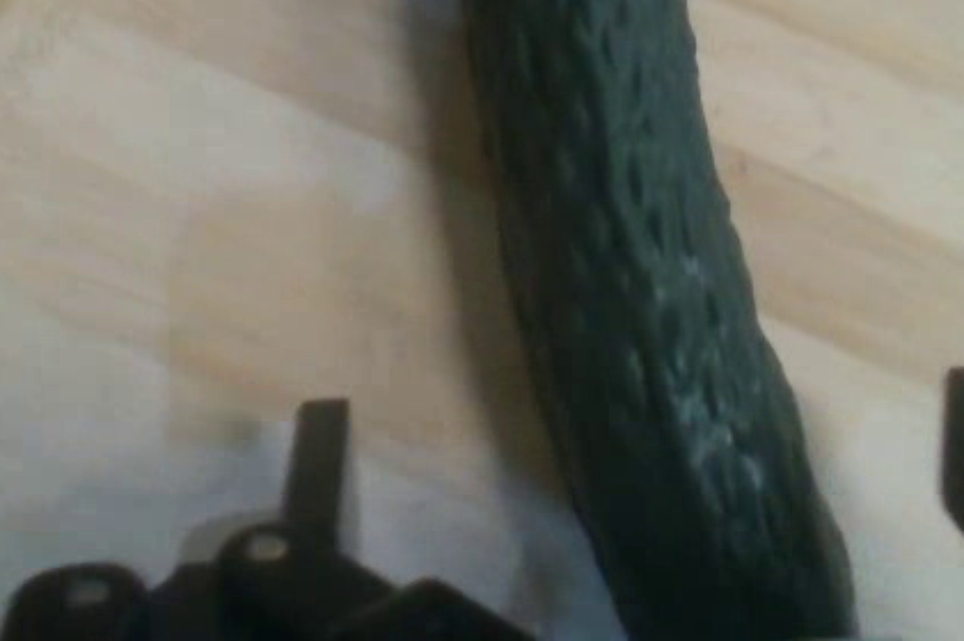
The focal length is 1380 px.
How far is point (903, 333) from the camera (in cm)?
22.3
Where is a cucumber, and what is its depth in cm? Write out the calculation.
Location: (667, 406)
Endpoints: (493, 175), (705, 123)
Size in pixels = sqrt((705 - 493)^2 + (175 - 123)^2) = 218 px
True size: about 3.1 cm
Distance from the camera = focal length * true size / size in pixels = 1380 * 3.1 / 218 = 19.6 cm
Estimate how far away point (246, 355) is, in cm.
21.5
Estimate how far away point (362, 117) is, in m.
0.226
